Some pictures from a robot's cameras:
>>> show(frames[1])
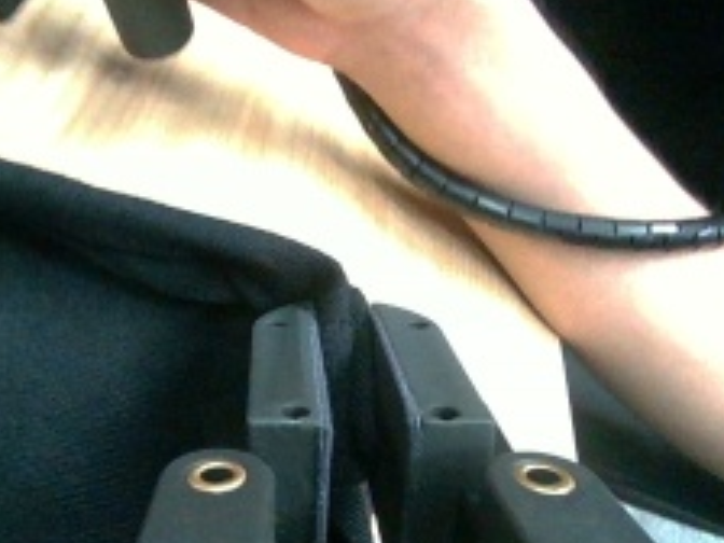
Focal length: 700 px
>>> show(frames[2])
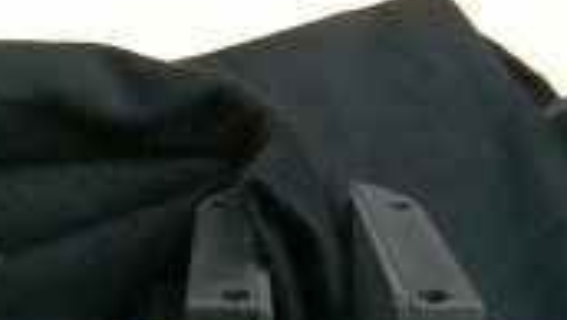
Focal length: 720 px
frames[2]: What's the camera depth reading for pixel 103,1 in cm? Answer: 35.5
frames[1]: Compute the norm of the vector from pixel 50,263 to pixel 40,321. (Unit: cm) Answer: 1.5
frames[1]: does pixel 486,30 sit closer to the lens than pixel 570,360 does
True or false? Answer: True
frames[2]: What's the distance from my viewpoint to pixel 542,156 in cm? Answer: 34.8
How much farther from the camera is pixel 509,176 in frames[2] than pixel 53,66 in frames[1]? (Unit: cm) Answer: 11.5
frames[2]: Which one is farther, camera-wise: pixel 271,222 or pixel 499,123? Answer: pixel 499,123
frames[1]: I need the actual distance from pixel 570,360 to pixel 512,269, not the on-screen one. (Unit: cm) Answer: 5.2
